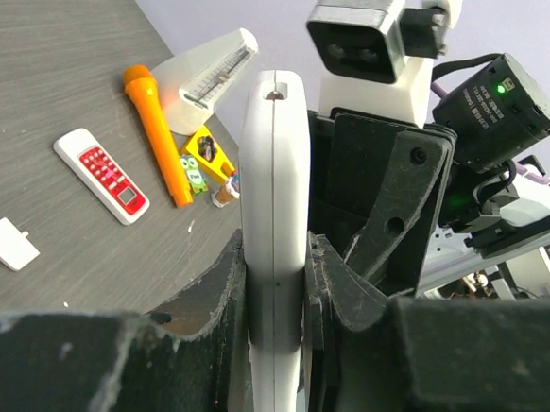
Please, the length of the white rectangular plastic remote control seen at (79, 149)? It's 13.4 centimeters long.
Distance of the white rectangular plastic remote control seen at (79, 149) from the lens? Roughly 50.3 centimeters.
